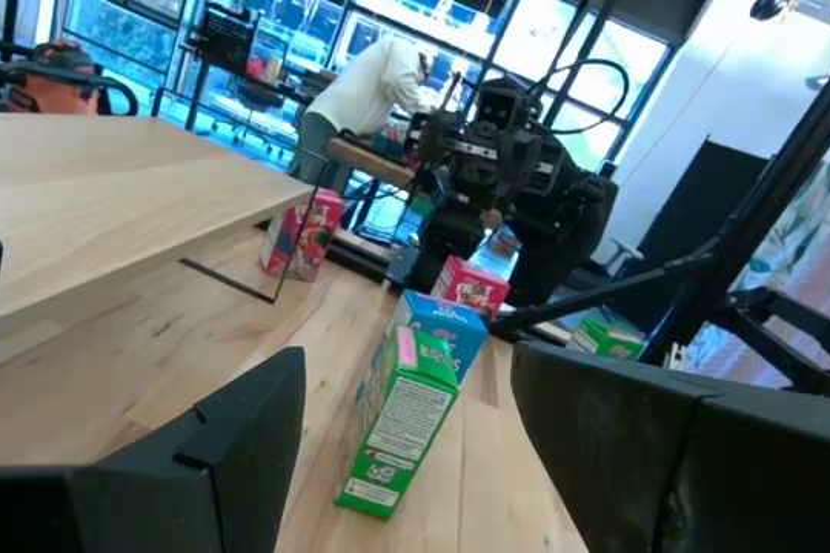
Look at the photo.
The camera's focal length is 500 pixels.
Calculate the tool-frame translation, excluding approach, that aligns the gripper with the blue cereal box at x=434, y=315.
Right: 50 millimetres, down: 115 millimetres
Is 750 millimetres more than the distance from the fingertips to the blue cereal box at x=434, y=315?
Yes
